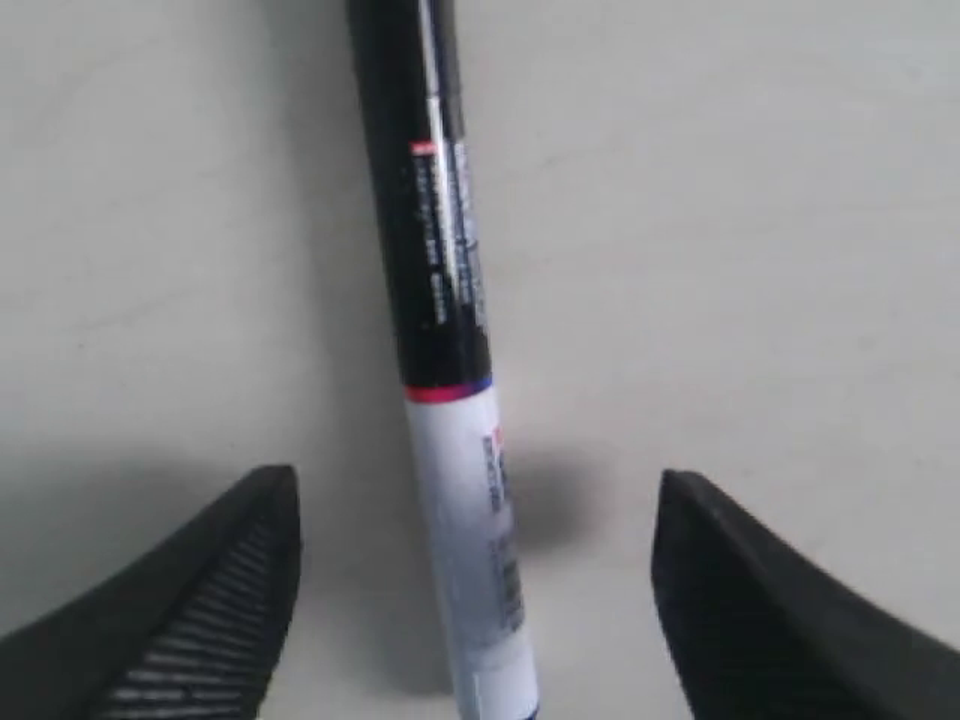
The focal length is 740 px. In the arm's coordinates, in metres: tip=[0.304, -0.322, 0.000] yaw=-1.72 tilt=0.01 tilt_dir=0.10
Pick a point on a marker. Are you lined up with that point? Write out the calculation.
Marker: pixel (450, 375)
Where the gripper would land: (487, 523)
Gap right in the image ≈ -0.006 m
Gap up in the image ≈ 0.026 m
Image right, in the arm's axes = (cos(yaw), sin(yaw)) = (cos(-1.72), sin(-1.72)) = (-0.149, -0.989)
Image up, in the arm's axes = (-sin(yaw), cos(yaw)) = (0.989, -0.149)
Move = gap right × image right + gap up × image up = -0.006 × (-0.149, -0.989) + 0.026 × (0.989, -0.149) = (0.027, 0.002) m
Target = tip + move = (0.304, -0.322) + (0.027, 0.002) = (0.331, -0.320) m
Length of the move = √(0.027² + 0.002²) = 0.027 m
Lined up (within 0.02 m)? 0.027 ≥ 0.02, so no
